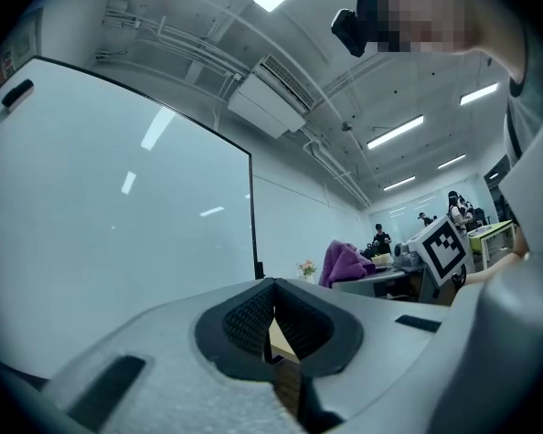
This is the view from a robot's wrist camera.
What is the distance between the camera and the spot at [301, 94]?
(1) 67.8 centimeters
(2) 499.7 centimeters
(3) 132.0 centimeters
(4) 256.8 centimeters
(3)
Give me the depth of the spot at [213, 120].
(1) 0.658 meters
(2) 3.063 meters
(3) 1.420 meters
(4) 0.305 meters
(3)
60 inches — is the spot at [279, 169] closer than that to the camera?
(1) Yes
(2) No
(2)
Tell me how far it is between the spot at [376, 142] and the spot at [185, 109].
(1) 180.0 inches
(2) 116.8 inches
(2)
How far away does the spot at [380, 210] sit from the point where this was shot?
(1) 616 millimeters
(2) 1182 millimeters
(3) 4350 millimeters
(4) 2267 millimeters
(3)
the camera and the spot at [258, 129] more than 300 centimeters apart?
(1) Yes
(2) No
(2)
